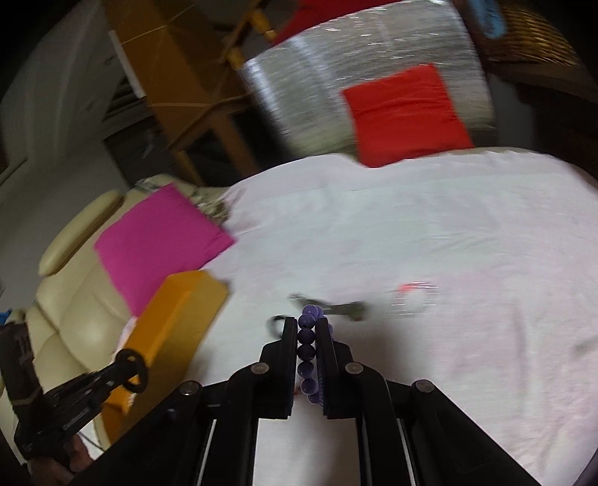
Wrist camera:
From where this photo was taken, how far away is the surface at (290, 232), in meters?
0.493 m.
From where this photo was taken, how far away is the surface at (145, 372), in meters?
0.168 m.
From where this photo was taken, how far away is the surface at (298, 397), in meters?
0.204 m.
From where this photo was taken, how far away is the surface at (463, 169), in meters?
0.375 m.
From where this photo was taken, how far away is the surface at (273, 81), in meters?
0.783 m.
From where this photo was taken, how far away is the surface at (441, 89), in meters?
0.521 m.
